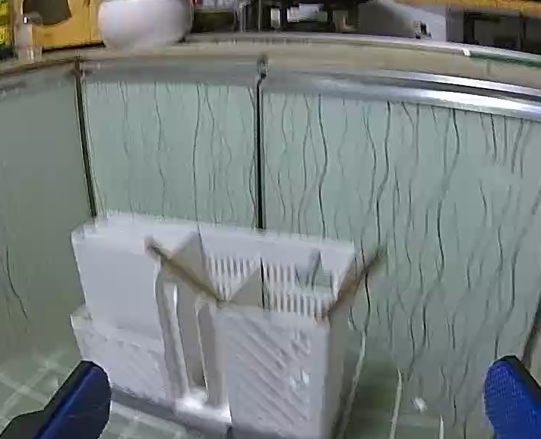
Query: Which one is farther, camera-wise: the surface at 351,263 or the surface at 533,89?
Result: the surface at 533,89
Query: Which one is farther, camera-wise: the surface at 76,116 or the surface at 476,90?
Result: the surface at 76,116
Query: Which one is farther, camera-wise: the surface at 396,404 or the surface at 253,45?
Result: the surface at 253,45
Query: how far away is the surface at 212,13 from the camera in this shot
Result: approximately 37 inches
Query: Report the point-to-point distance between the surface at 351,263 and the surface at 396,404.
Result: approximately 7 inches
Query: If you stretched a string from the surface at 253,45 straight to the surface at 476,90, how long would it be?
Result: approximately 13 inches
